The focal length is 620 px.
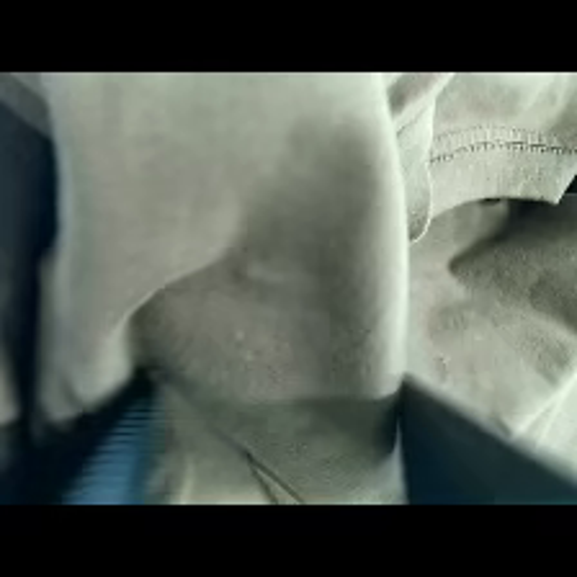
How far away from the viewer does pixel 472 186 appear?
0.253m

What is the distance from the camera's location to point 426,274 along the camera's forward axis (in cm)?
25.7

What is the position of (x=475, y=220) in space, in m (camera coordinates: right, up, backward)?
(0.090, 0.034, -0.269)

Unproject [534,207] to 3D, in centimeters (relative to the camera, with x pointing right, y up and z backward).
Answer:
(12.3, 4.2, -28.7)

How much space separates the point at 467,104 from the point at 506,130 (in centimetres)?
2.9

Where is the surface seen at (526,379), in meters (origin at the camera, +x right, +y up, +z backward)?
(0.104, -0.033, -0.251)

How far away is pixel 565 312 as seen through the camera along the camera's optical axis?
0.266m

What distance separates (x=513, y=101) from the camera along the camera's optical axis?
252 mm

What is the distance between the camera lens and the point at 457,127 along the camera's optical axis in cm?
23.8

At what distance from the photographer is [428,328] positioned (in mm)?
260

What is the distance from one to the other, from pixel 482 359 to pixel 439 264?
4.4cm

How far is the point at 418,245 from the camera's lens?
24.8cm

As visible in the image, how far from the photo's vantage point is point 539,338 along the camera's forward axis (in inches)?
10.28

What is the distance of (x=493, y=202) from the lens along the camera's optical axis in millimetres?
273

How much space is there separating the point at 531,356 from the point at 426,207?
0.089 metres

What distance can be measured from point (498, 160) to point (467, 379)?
3.60 inches
